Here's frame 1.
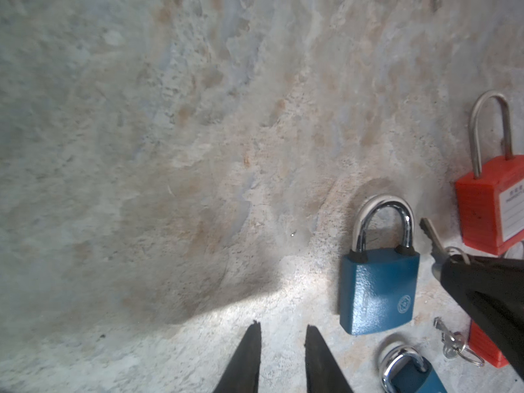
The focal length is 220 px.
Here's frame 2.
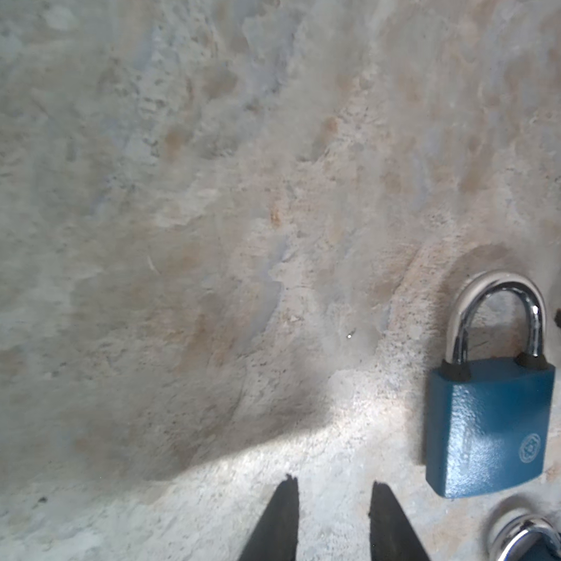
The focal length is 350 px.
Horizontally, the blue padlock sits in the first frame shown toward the right.
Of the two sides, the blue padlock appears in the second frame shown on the right.
